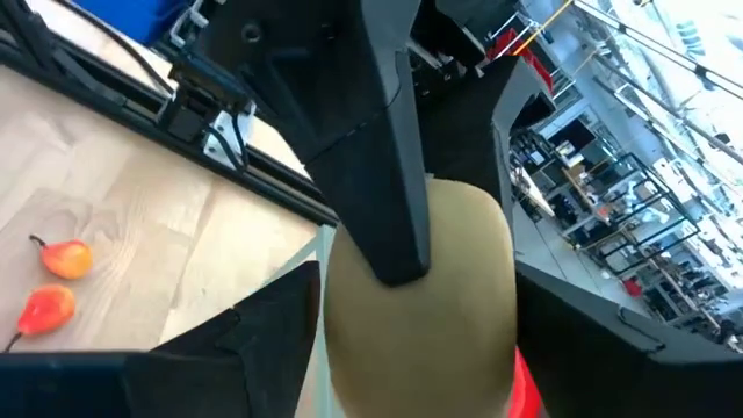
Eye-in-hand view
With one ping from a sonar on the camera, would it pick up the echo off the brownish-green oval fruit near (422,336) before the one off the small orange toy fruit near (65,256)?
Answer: yes
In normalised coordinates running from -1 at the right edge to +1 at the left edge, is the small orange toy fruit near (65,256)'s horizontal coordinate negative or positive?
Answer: positive
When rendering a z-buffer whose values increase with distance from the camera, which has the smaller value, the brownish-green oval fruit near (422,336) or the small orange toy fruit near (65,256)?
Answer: the brownish-green oval fruit
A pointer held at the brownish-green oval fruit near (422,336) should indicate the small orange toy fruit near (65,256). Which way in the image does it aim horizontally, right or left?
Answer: left
